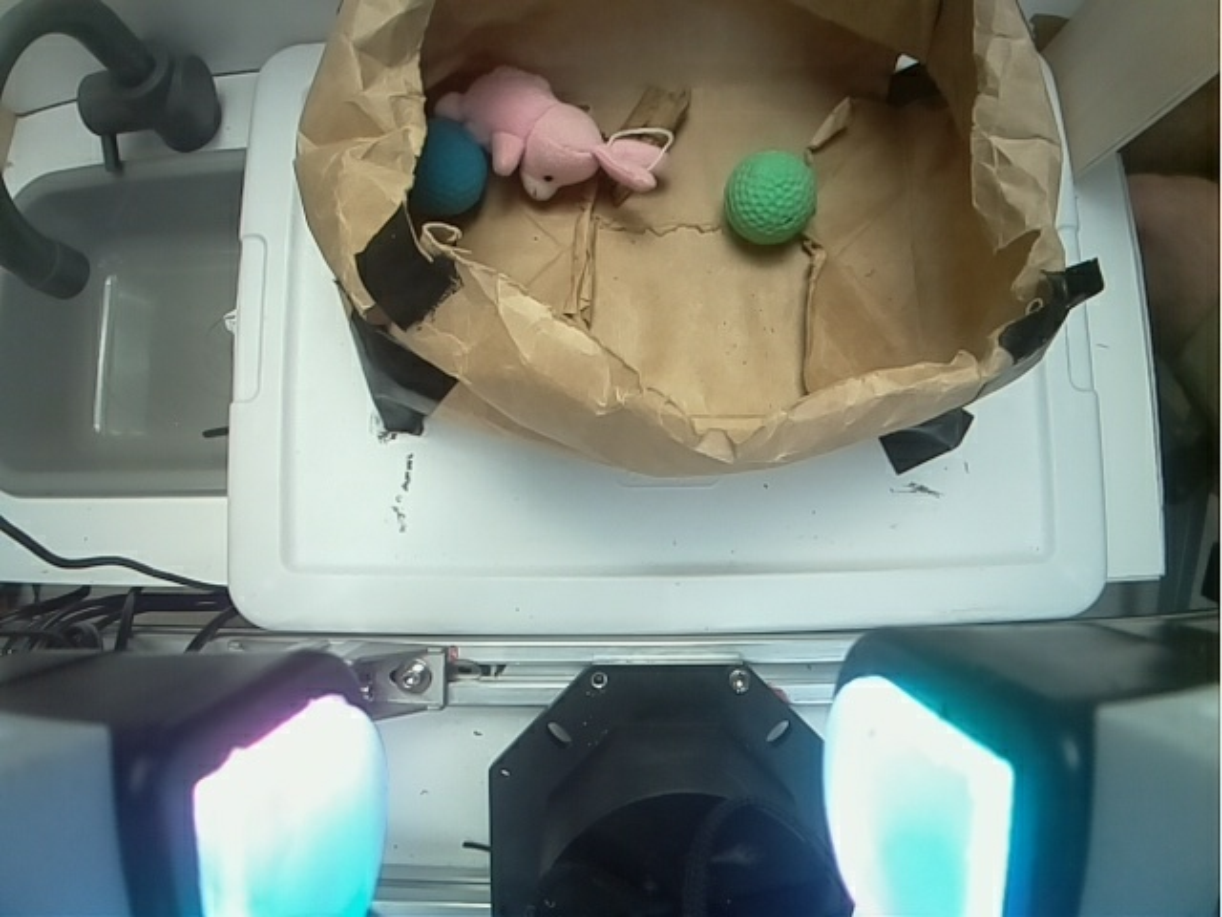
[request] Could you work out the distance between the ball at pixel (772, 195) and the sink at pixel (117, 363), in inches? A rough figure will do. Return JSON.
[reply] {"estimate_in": 14}
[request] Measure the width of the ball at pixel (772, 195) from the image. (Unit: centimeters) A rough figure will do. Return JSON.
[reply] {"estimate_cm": 4}
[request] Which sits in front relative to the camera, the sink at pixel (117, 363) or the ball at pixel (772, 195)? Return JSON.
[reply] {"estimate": "ball"}
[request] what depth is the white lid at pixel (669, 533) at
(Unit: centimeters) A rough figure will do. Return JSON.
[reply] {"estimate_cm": 29}
